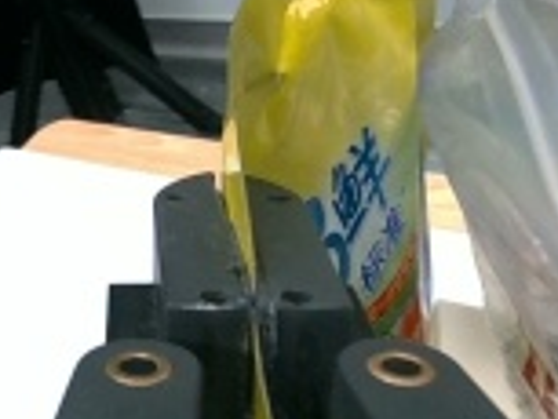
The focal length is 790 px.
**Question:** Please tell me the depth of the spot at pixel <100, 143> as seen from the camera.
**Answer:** 24.3 in from the camera.

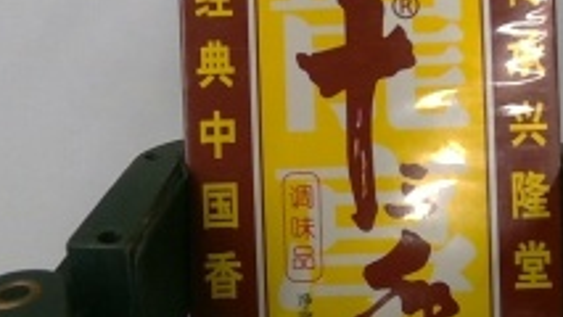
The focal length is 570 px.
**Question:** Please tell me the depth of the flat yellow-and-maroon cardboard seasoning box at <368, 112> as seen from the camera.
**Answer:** 3.1 in from the camera.

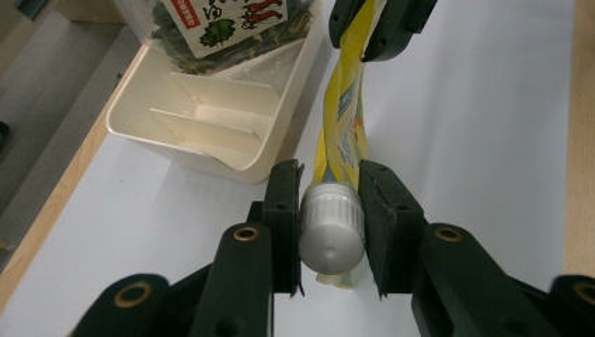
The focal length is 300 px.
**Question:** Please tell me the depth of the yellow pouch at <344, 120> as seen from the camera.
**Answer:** 5.1 in from the camera.

